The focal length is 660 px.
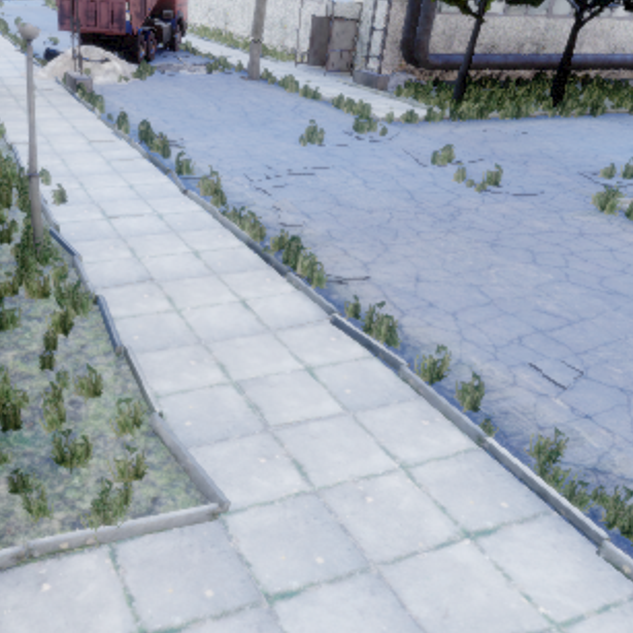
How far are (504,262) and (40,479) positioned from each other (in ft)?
29.5

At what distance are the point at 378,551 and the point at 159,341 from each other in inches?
163

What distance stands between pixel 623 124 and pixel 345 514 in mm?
24013

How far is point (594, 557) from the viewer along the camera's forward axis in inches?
235

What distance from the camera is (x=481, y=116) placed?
81.0 feet

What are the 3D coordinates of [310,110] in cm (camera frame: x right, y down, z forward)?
(-42, -704, 2385)

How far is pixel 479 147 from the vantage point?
812 inches

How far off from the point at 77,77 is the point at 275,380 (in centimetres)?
1901

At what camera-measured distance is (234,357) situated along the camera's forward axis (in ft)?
27.0

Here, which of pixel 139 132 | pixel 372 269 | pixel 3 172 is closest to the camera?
pixel 372 269

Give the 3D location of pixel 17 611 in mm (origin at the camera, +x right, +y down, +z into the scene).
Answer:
(-2249, 2217, 4506)

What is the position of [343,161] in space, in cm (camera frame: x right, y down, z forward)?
(54, -390, 1773)

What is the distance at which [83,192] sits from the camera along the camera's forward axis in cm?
1349

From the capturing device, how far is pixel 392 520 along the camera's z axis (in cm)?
601

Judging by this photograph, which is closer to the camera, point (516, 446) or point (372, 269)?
point (516, 446)

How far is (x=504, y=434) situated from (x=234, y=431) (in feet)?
9.72

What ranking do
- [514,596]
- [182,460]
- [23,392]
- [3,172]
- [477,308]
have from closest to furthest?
[514,596]
[182,460]
[23,392]
[477,308]
[3,172]

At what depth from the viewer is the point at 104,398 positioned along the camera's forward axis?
7.08m

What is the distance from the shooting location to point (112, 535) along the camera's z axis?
5224 millimetres

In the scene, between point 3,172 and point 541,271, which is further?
point 3,172

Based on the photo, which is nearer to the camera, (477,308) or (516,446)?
(516,446)

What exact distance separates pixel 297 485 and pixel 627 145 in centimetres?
2015

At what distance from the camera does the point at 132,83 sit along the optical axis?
26085mm
